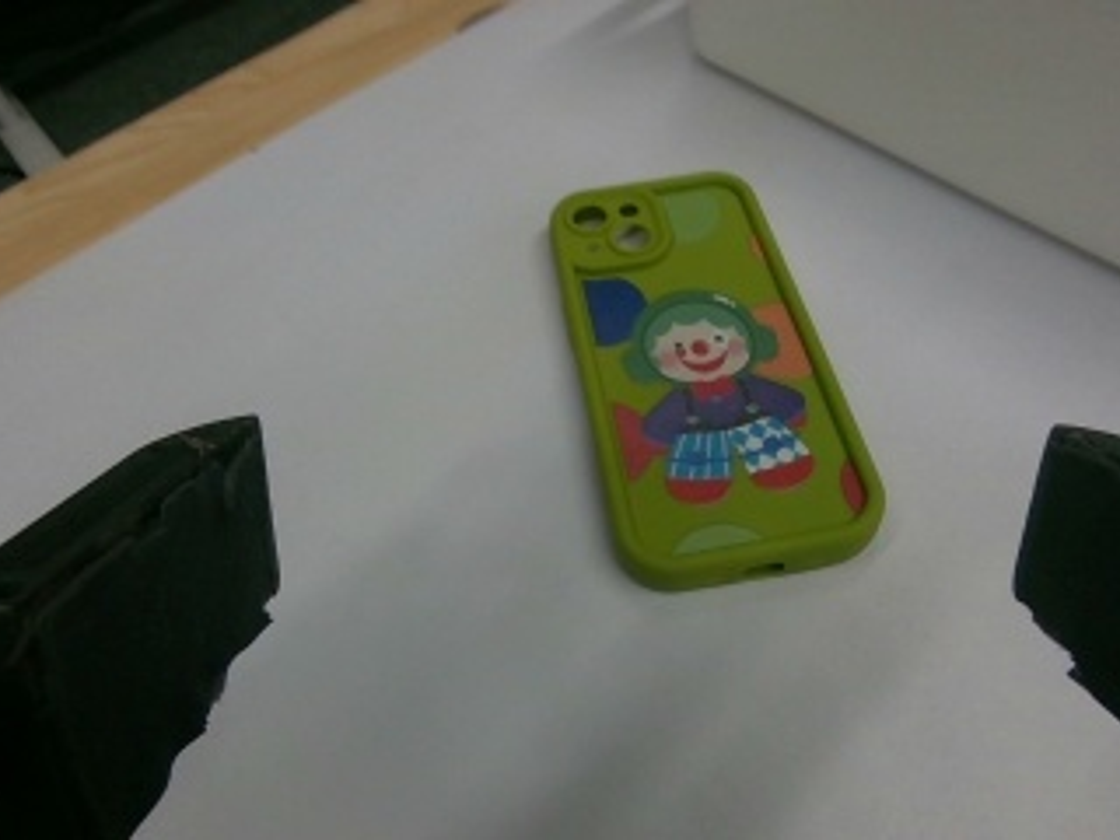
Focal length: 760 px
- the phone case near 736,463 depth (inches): 8.5
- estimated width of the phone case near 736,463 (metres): 0.075
